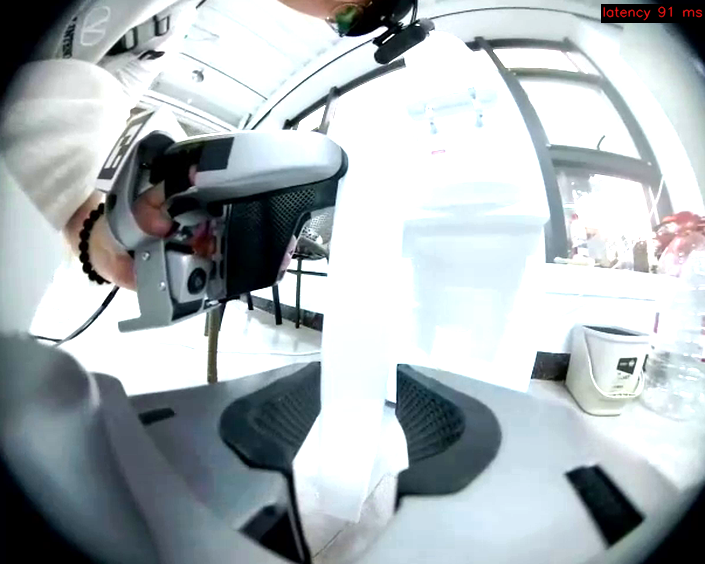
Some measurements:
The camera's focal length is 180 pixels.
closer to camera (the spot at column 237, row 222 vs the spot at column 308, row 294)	the spot at column 237, row 222
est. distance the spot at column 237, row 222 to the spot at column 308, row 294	902 millimeters
